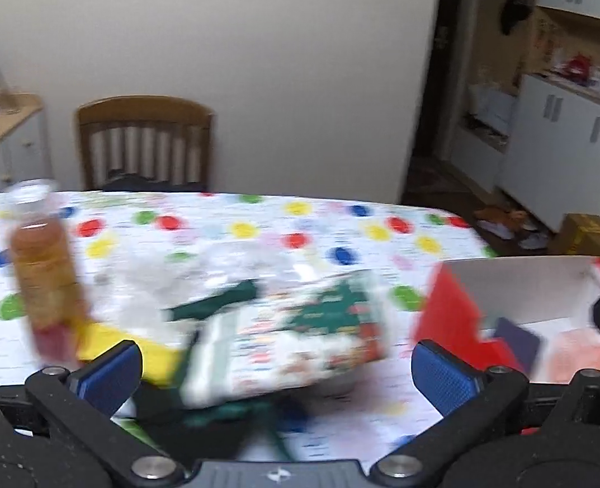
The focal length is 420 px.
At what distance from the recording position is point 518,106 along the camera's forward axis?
91.69 inches

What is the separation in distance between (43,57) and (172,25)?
0.426 metres

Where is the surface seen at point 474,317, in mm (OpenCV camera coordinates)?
(156, 65, 347)

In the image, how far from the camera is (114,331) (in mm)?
366

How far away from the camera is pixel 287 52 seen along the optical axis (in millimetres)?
1216

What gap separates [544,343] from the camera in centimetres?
47.6

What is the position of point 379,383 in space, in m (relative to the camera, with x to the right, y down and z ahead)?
(0.081, 0.141, 0.404)

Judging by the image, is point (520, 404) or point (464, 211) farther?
point (464, 211)

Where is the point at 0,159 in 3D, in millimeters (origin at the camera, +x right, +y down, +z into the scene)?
(-746, -212, 836)

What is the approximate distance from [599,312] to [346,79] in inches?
49.97

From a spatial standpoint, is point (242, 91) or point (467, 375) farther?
point (242, 91)

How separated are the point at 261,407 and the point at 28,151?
112.0 centimetres

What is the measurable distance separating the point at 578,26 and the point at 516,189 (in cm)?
118.8

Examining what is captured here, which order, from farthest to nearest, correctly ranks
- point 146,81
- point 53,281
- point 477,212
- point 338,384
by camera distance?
point 477,212
point 146,81
point 338,384
point 53,281

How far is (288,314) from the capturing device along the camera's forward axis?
13.56 inches

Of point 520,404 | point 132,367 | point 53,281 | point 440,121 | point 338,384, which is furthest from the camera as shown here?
point 440,121

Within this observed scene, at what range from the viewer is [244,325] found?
0.360m

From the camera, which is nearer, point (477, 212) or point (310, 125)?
point (310, 125)

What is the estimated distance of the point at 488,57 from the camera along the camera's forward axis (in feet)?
9.023

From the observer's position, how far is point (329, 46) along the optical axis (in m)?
1.232

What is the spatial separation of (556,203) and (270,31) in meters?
1.864

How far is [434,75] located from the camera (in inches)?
115.96

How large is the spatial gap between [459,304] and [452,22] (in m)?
3.113
